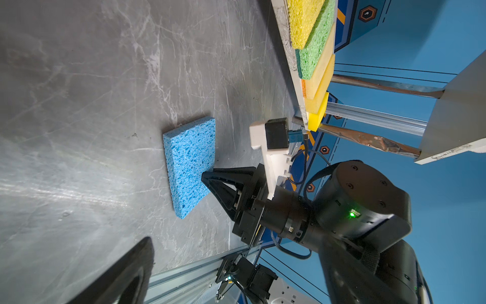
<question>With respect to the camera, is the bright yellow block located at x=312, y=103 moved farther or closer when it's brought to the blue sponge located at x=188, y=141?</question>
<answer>closer</answer>
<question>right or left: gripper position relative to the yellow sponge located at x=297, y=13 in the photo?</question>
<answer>left</answer>
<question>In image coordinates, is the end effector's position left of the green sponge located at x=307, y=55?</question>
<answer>yes</answer>
